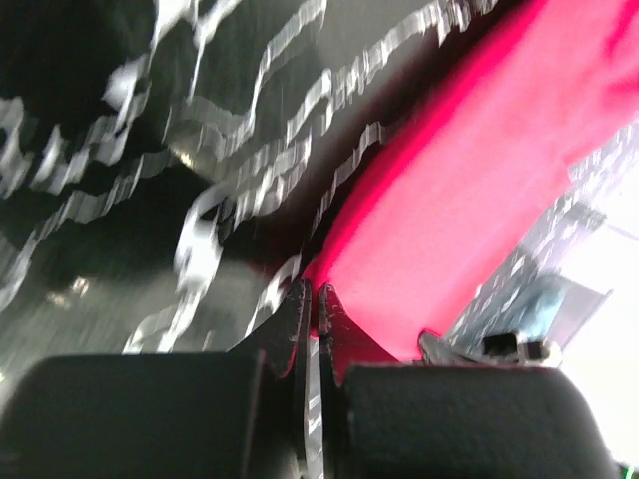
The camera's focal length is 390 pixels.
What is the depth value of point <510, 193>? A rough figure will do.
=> 0.27m
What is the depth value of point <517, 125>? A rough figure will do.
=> 0.22m
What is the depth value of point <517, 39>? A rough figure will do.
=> 0.17m
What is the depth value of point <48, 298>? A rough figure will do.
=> 0.10m
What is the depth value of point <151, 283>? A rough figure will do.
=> 0.12m
